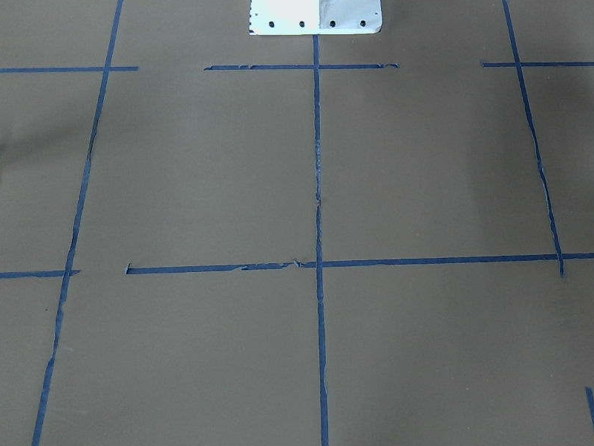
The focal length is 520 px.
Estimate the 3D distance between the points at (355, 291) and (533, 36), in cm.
64.9
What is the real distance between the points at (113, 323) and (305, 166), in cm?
39.4
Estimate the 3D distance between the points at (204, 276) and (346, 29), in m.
0.552
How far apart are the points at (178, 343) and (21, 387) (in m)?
0.222
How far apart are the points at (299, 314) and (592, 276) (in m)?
0.481
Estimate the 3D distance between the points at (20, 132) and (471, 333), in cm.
84.4
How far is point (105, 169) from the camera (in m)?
0.886
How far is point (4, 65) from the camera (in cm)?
96.3
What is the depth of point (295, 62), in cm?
99.5
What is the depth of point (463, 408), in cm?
75.4
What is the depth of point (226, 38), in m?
1.015
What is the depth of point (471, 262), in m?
0.846
